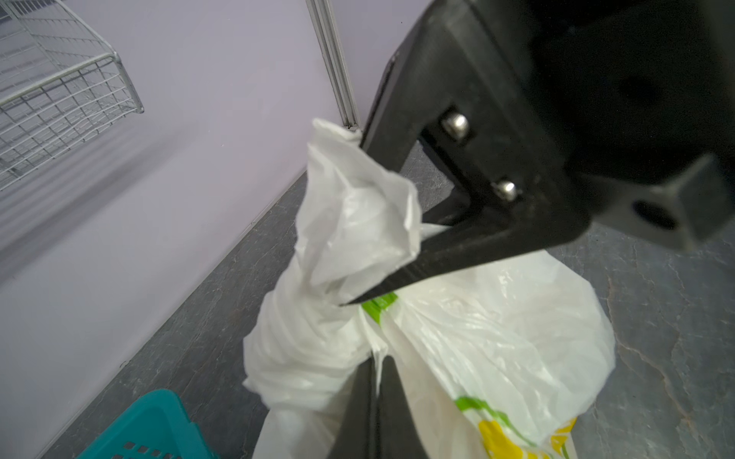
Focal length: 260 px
As for the spot at pixel column 342, row 32 and the spot at pixel column 206, row 305, the farther away is the spot at pixel column 342, row 32.
The distance of the spot at pixel column 665, row 434 from the spot at pixel column 206, row 305 is about 0.568 metres.
Checking the spot at pixel column 118, row 323 against the spot at pixel column 67, row 220, the one with less depth is the spot at pixel column 67, row 220.
The spot at pixel column 233, row 227 is farther from the camera than the spot at pixel column 665, row 434 by 0.291 metres.
The vector from the spot at pixel column 233, row 227 to the spot at pixel column 118, row 323 has a length of 0.215 metres.
